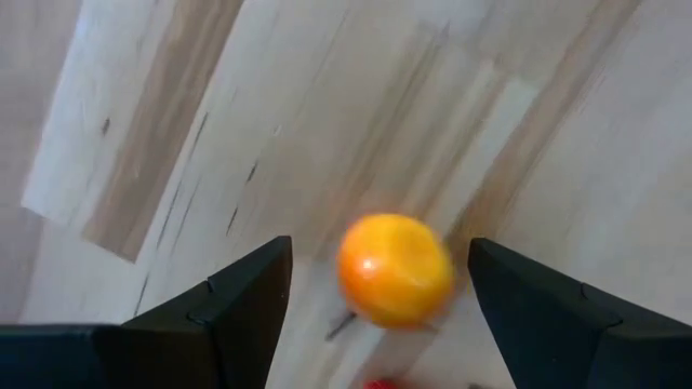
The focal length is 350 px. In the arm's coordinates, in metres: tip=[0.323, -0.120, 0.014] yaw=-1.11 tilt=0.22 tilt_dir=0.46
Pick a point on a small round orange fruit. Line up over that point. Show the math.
Small round orange fruit: pixel (395, 269)
Spot straight below the gripper: (380, 258)
Offset right in the image ≈ 0.003 m
Offset up in the image ≈ 0.002 m
Image right, in the arm's axes = (cos(yaw), sin(yaw)) = (cos(-1.11), sin(-1.11)) = (0.445, -0.896)
Image up, in the arm's axes = (-sin(yaw), cos(yaw)) = (0.896, 0.445)
Move = offset right × image right + offset up × image up = 0.003 × (0.445, -0.896) + 0.002 × (0.896, 0.445) = (0.003, -0.002) m
Target = tip + move = (0.323, -0.120) + (0.003, -0.002) = (0.326, -0.122) m
Length of the move = √(0.003² + (-0.002)²) = 0.004 m
Lined up already (within 0.02 m)? 0.004 < 0.02, so yes
